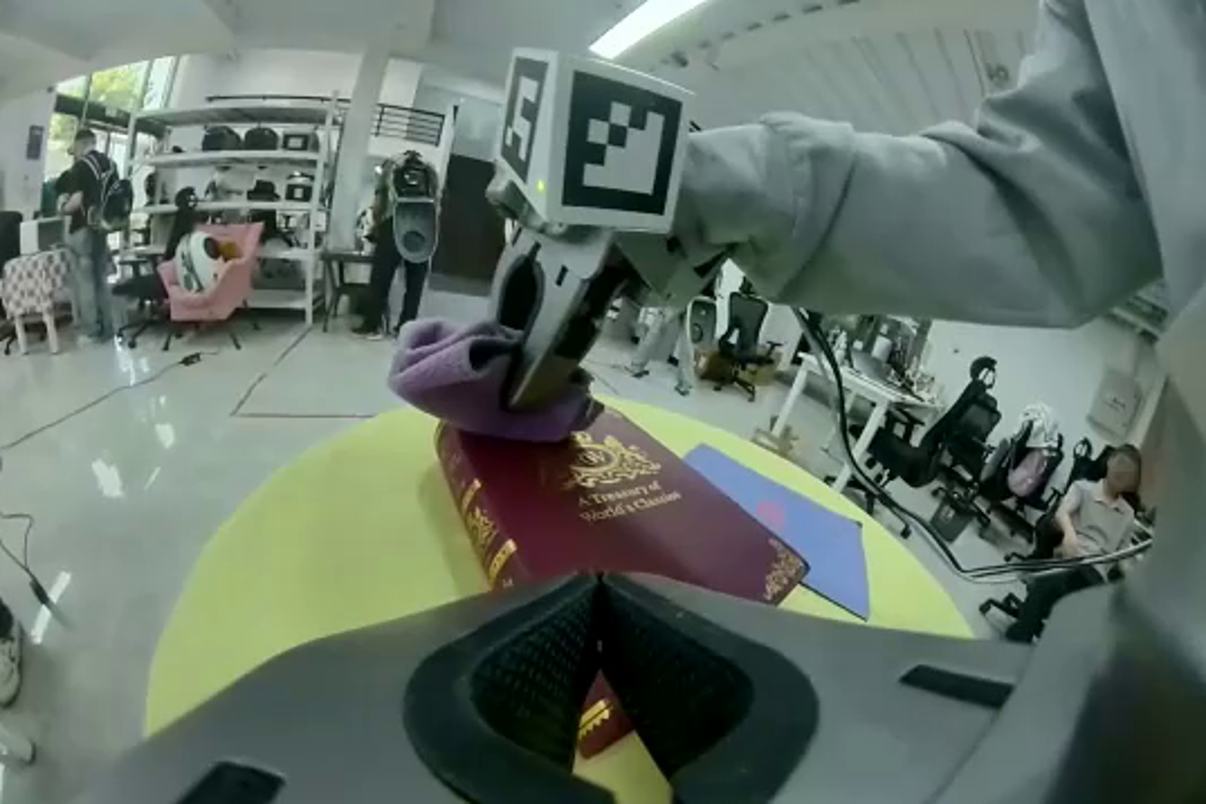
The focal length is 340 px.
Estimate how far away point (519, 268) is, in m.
0.200
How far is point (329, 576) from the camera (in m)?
0.142
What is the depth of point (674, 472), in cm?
24.7
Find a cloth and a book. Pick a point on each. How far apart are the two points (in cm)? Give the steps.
Cloth: at (448, 371), depth ≈ 16.8 cm
Book: at (603, 499), depth ≈ 19.8 cm
Offset across the image ≈ 11.0 cm
Depth offset = 19.8 - 16.8 = 3.0 cm
Straight-line distance = sqrt(offset across the image^2 + depth offset^2) = sqrt(11.0^2 + 3.0^2) = 11.4 cm
